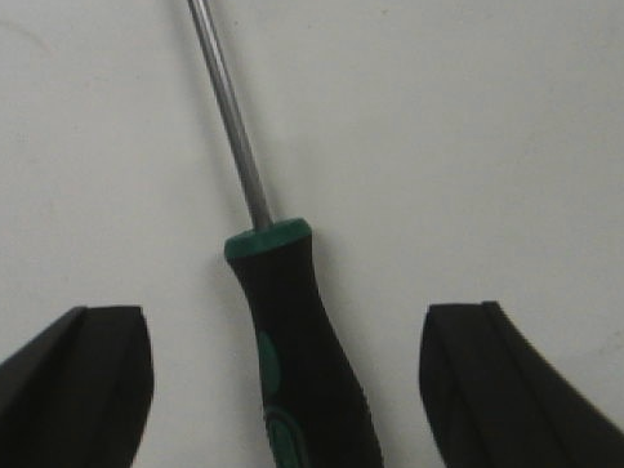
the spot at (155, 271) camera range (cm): 21
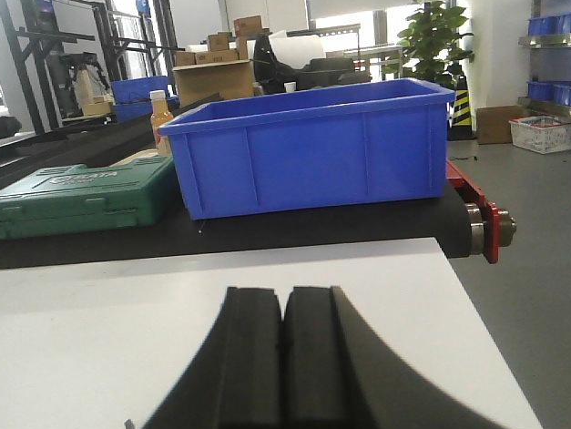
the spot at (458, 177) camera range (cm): 84
